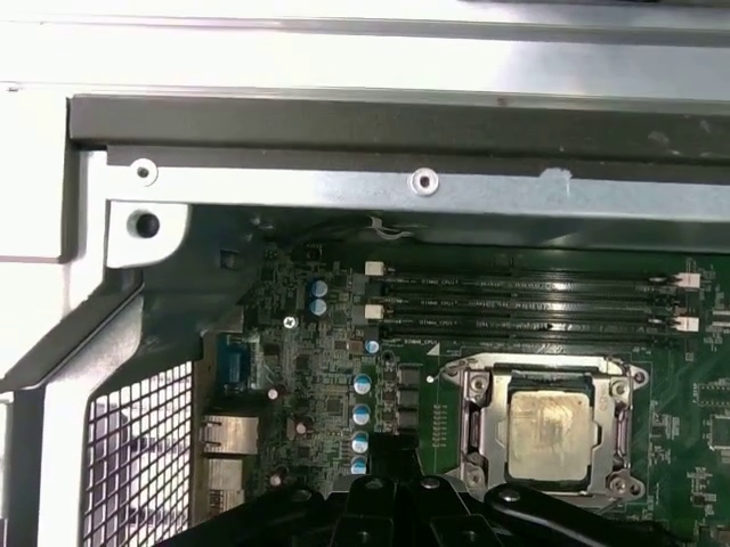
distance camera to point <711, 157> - 77 millimeters
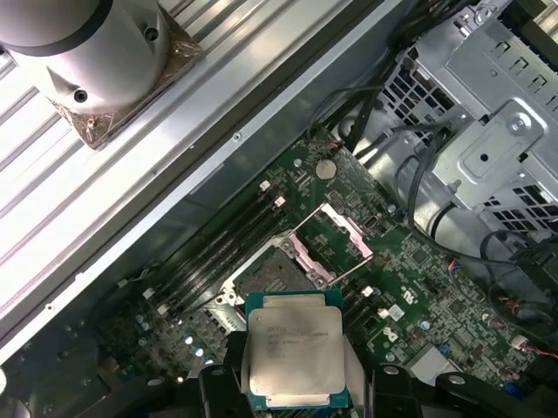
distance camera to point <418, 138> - 345 millimeters
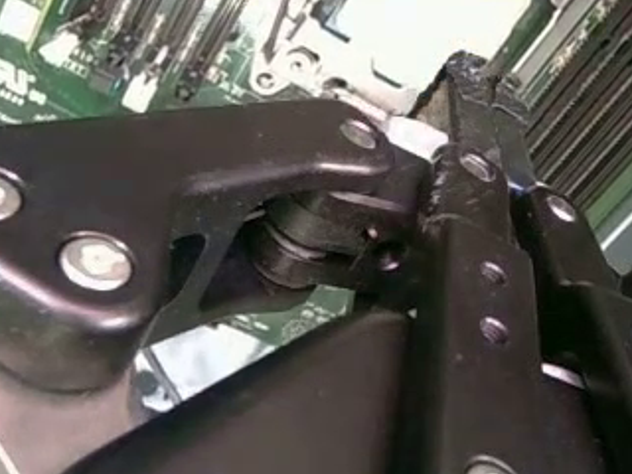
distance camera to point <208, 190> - 89 millimeters
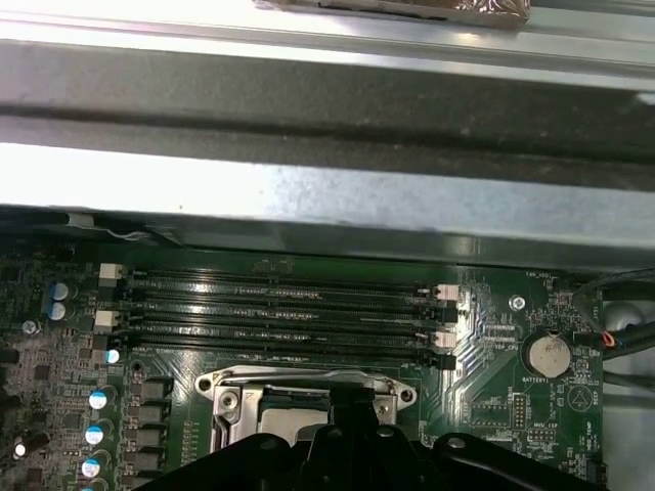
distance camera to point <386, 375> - 189 millimeters
